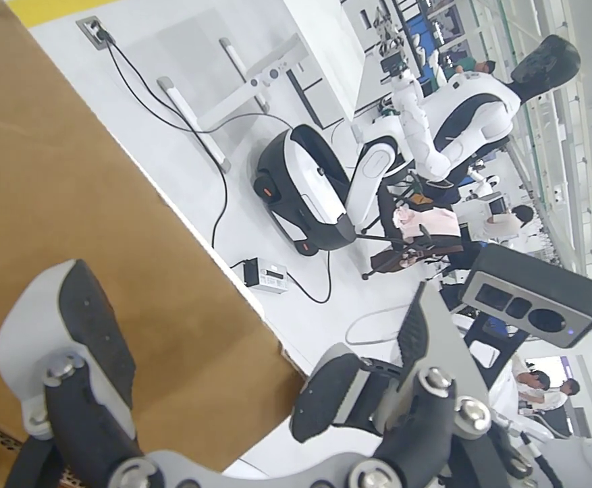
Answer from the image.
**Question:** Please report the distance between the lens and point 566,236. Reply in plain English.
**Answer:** In camera coordinates, point 566,236 has a depth of 6054mm.

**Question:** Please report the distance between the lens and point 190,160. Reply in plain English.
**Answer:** In camera coordinates, point 190,160 has a depth of 1437mm.

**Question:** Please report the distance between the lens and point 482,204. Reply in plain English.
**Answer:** In camera coordinates, point 482,204 has a depth of 4863mm.

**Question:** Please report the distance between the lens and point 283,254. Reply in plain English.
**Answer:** In camera coordinates, point 283,254 has a depth of 1877mm.

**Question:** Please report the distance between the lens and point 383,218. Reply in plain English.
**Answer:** In camera coordinates, point 383,218 has a depth of 2548mm.

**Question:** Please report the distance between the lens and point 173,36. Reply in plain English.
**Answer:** In camera coordinates, point 173,36 has a depth of 1591mm.

